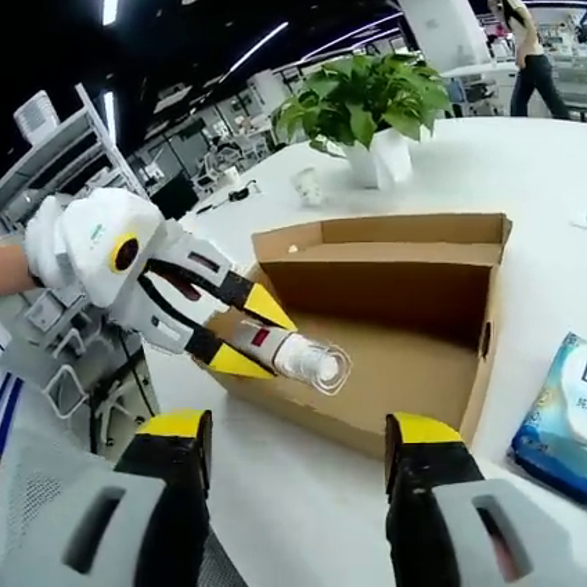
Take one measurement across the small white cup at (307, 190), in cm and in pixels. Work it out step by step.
Real size ~ 8.9 cm
Endpoints: (302, 170), (312, 205)
Size in pixels = sqrt((312 - 302)**2 + (205 - 170)**2) = 36 px
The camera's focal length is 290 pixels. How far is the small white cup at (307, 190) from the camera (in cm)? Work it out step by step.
Distance = focal length * real size / size in pixels = 290 * 8.9 / 36 = 71.7 cm
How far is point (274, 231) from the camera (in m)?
0.414
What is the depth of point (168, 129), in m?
4.849
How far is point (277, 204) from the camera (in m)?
0.842
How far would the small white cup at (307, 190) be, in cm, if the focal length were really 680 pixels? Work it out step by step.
Distance = focal length * real size / size in pixels = 680 * 8.9 / 36 = 168.1 cm
